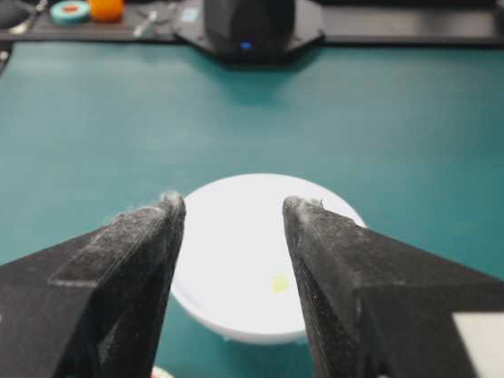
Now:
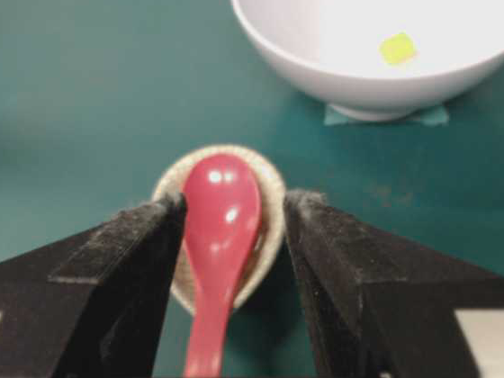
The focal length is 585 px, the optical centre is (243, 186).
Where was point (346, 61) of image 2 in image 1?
[242, 287]
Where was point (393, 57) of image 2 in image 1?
[276, 288]
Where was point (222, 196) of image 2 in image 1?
out of view
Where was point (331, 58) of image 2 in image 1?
[231, 284]
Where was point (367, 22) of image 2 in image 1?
[260, 254]
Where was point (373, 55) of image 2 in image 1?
[262, 282]
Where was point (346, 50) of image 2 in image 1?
[243, 278]
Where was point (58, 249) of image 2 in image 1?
on the gripper
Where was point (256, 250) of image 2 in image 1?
out of view
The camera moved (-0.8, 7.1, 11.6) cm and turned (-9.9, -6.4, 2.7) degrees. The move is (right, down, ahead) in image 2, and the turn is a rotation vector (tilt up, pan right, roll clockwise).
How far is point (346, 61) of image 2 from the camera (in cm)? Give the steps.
Same point in image 1: (242, 287)
Lens distortion: small
Without the rotation = (242, 287) rotated by (9.9, 6.4, -2.7) degrees = (310, 184)
Parallax in y = 184 - 61 = 123 px
Pixels from centre = 184 - 186 = -2 px
Depth = (focal length * move down - pixels from centre * move ahead) / parallax = (585 * 7.1 - (-2) * 11.6) / 123 = (4153.5 - (-23.2)) / 123 = 4176.7 / 123 = 34.0 cm
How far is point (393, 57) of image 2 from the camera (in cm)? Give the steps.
Same point in image 1: (276, 288)
Lens distortion: small
Without the rotation = (276, 288) rotated by (9.9, 6.4, -2.7) degrees = (344, 183)
Parallax in y = 183 - 57 = 126 px
Pixels from centre = 183 - 186 = -3 px
Depth = (focal length * move down - pixels from centre * move ahead) / parallax = (585 * 7.1 - (-3) * 11.6) / 126 = (4153.5 - (-34.8)) / 126 = 4188.3 / 126 = 33.2 cm
